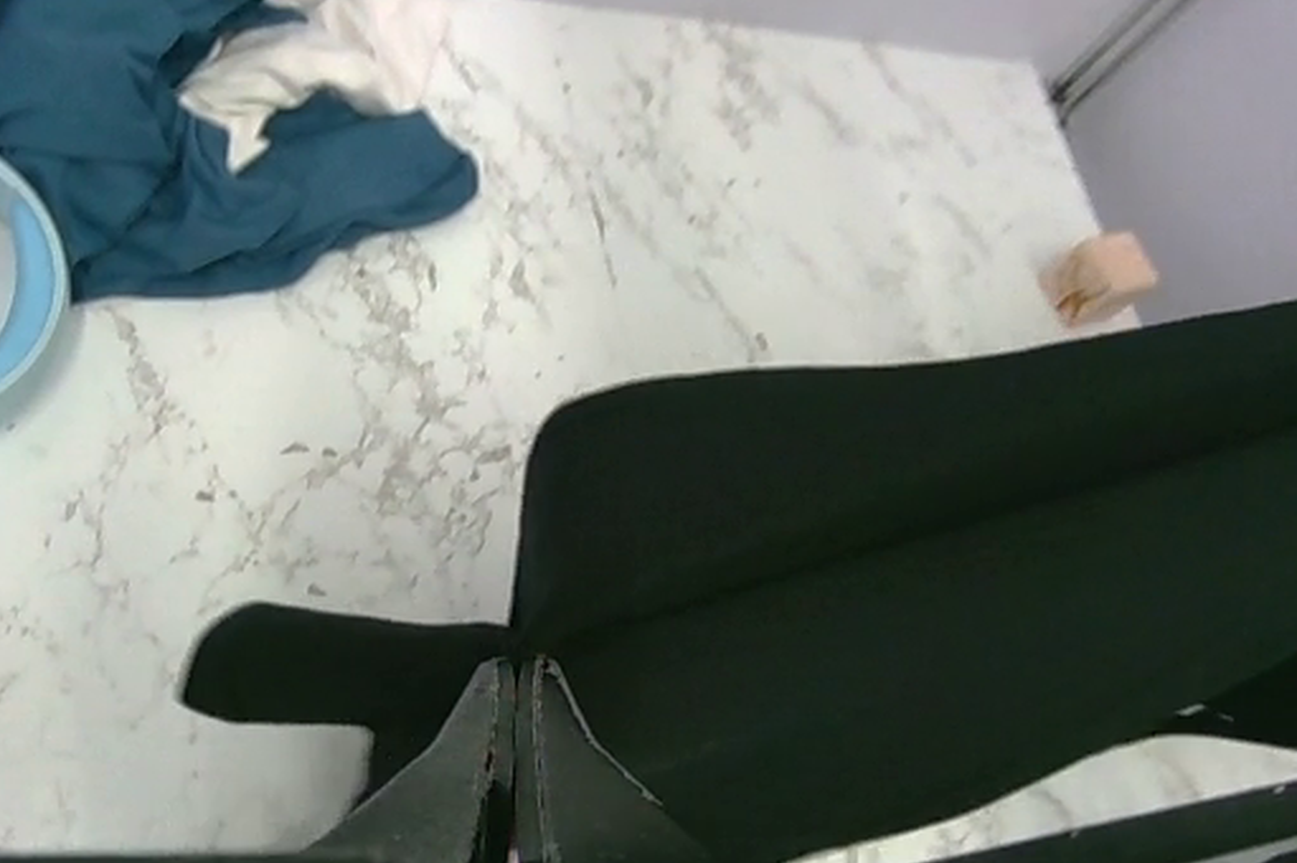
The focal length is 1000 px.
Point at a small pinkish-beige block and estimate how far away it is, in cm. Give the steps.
Location: (1100, 275)
Edges: (1077, 246), (1119, 313)
Apparent size = √((1119 - 1077)² + (313 - 246)²) = 79 px
Real size ≈ 6.9 cm
Distance = focal length · real size / apparent size = 1000 · 6.9 / 79 = 87.3 cm
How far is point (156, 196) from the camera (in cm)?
59.2
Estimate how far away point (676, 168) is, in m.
0.780
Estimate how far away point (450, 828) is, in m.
0.086
